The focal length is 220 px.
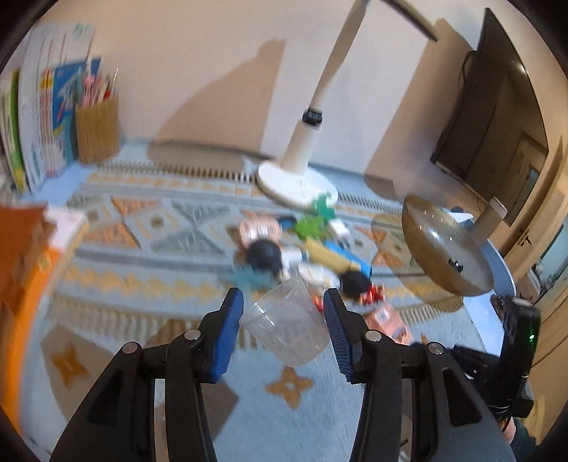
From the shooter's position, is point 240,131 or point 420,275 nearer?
point 420,275

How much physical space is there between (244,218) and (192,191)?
92 millimetres

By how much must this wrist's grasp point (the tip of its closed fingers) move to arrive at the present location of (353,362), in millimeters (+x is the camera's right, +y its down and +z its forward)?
(26, 11, -63)

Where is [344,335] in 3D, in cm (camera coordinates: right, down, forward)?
(2.6, 4.0, 8.1)

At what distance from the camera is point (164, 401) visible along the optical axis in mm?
111

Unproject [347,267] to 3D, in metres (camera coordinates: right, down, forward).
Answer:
(0.082, 0.038, 0.261)

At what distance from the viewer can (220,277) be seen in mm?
214

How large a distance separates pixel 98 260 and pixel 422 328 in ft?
1.345

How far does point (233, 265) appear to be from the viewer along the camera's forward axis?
231 mm

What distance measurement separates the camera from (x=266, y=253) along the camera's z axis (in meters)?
0.215

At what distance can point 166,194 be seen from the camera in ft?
0.920

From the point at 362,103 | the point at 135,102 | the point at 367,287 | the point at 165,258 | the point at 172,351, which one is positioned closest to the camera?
the point at 172,351

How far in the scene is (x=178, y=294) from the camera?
184 mm

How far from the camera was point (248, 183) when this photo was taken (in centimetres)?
36.3

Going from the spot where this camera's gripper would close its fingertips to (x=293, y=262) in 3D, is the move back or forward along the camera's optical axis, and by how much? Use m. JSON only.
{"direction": "forward", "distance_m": 0.100}

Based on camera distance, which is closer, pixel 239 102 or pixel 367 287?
pixel 367 287

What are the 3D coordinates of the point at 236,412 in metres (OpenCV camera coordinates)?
(-0.034, 0.133, 0.124)

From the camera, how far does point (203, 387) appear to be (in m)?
0.131

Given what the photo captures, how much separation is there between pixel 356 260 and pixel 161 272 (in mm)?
237

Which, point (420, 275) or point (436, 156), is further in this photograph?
point (436, 156)

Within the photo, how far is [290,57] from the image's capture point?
30.6 cm

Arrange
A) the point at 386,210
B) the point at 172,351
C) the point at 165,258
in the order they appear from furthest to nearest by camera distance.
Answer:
1. the point at 386,210
2. the point at 165,258
3. the point at 172,351

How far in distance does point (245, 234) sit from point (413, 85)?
50.7 centimetres

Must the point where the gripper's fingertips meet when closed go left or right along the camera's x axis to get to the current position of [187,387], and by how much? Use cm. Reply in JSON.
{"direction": "left", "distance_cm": 2.9}

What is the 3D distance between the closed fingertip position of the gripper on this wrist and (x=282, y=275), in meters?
0.086

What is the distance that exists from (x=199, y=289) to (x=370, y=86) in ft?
1.603

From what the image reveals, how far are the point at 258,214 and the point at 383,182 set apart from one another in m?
0.401
